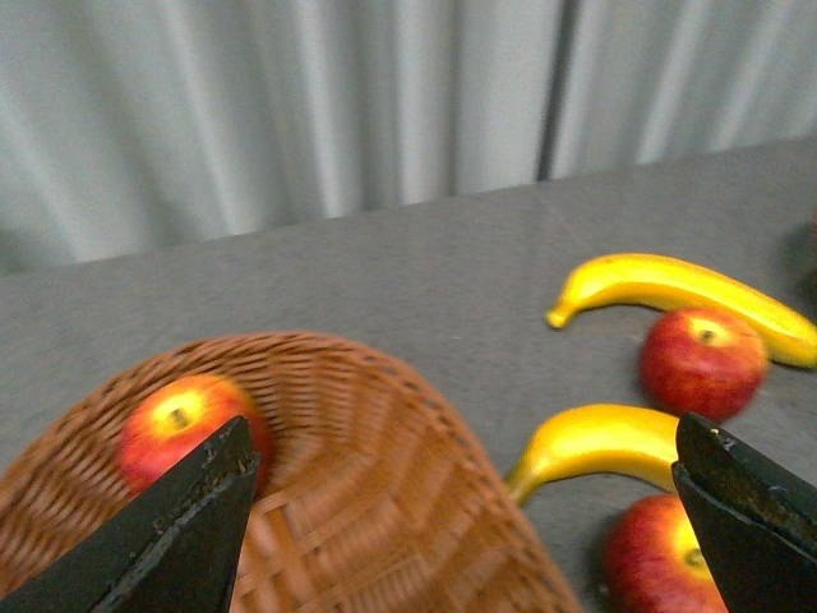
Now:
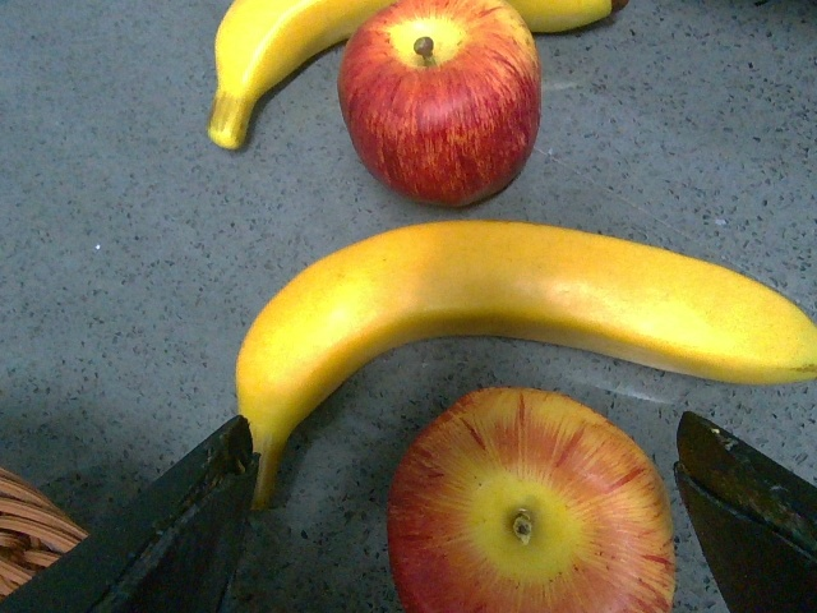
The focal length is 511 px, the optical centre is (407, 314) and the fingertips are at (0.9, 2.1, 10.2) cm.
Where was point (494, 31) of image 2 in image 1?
[750, 345]
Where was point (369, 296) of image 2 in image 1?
[630, 434]
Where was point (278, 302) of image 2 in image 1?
[575, 412]
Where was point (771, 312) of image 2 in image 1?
out of view
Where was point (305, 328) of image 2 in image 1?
[586, 431]
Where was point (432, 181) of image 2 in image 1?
[682, 398]
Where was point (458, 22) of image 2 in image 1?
[731, 332]
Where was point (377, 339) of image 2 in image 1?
[620, 460]
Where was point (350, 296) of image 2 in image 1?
[619, 429]
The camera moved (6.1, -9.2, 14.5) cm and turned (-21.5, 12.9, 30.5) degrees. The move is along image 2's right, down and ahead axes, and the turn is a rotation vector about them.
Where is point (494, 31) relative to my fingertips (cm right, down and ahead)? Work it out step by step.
Same point in image 1: (750, 345)
Lens distortion: too large to triangulate
Depth ~ 15.8 cm
Right of the camera = (x - centre x) * depth / focal length = (494 - 407) * 15.8 / 511 = 2.7 cm
Down from the camera = (y - centre y) * depth / focal length = (31 - 314) * 15.8 / 511 = -8.8 cm
From the fingertips = (right, down, depth) - fingertips = (2.7, -8.8, 15.8) - (0.9, 2.1, 10.2) = (1.8, -10.9, 5.6) cm
Would the fingertips close on that exact spot? no
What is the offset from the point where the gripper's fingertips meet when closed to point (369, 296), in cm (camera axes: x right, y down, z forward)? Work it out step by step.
Same point in image 1: (630, 434)
Lens distortion: small
With the camera's turn undone = (630, 434) rotated by (21.5, -12.9, -30.5) degrees = (489, 152)
Disparity in y = 152 - 296 = -144 px
Pixels from centre = 152 - 314 = -162 px
Depth = (focal length * move down - pixels from centre * move ahead) / disparity = (511 * (-9.2) - (-162) * 14.5) / (-144) = (-4701.2 - (-2349)) / (-144) = -2352.2 / (-144) = 16.3 cm
Right of the camera = (x - centre x) * depth / focal length = (369 - 407) * 16.3 / 511 = -1.2 cm
Down from the camera = (y - centre y) * depth / focal length = (296 - 314) * 16.3 / 511 = -0.6 cm
From the fingertips = (right, down, depth) - fingertips = (-1.2, -0.6, 16.3) - (0.9, 2.1, 10.2) = (-2.1, -2.7, 6.1) cm
Would the fingertips close on that exact spot? no
